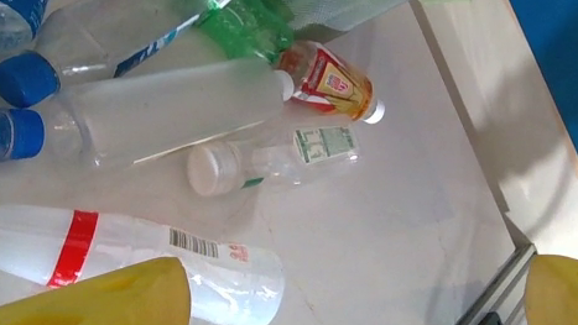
[request] With image rows numbered from the top starting at zero, is the row number of the green bottle located at <241, 24> larger than that of the cap located at <24, 79>?
(A) no (B) yes
[reply] A
[request] With two side-by-side cameras at this spot, which would have the smaller pixel offset between views: the green bottle located at <241, 24> or the cap located at <24, 79>?
(A) the green bottle (B) the cap
[reply] A
[request] If an outpainting tool extended the scene outward past the green bottle located at <241, 24>, away from the cap located at <24, 79>, which border would grow, right or left?
(A) right (B) left
[reply] A
[request] If this photo were mirrored horizontally, which would appear on the left, the cap located at <24, 79> or the green bottle located at <241, 24>?
(A) the green bottle (B) the cap
[reply] A
[request] If the photo were a map with north at the top, would the cap located at <24, 79> be south of the green bottle located at <241, 24>?
(A) no (B) yes
[reply] B
